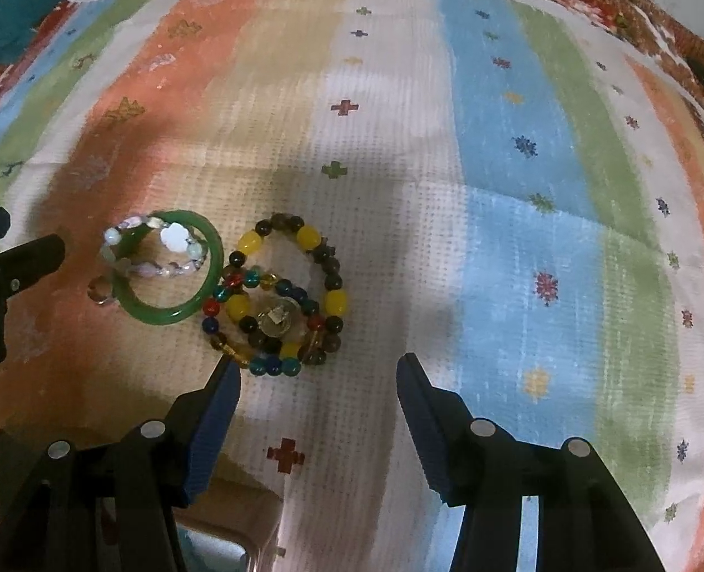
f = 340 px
What's the camera's distance to pixel x=364, y=13 (centimeters)?
Answer: 27.2 cm
Is it the case that pixel x=187, y=344 lies farther from the camera than pixel x=511, y=193? Yes or no?
Answer: no
Quick check: how far is pixel x=187, y=344 from pixel x=511, y=193 (centimeters)?
Answer: 22.5 cm
Roughly how far is pixel x=103, y=387 from pixel x=544, y=417 in the actual scene (centimeters)?
Answer: 26.3 cm
How far does pixel x=460, y=337 sit from pixel x=264, y=243 (centimeters)?
Answer: 12.2 cm
What's the depth of pixel x=264, y=243 in this frame (centimeters)?
Answer: 19.3 cm
How far off is pixel x=460, y=337 from whoever took this picture (centimeters)?
Answer: 18.0 cm
Guess how far pixel x=544, y=417 is from the lens. Report lengths in centimeters.
Answer: 16.9 cm
